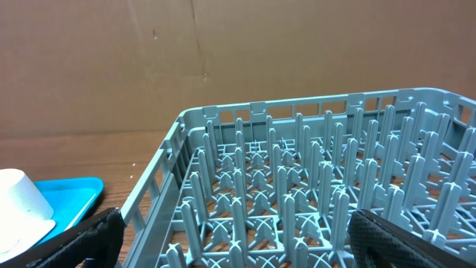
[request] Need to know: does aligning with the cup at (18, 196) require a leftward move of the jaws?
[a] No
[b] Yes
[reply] b
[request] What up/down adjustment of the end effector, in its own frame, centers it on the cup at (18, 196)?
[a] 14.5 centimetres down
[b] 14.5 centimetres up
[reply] a
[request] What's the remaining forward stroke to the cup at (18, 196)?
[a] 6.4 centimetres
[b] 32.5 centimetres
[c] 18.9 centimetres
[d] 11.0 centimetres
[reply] c
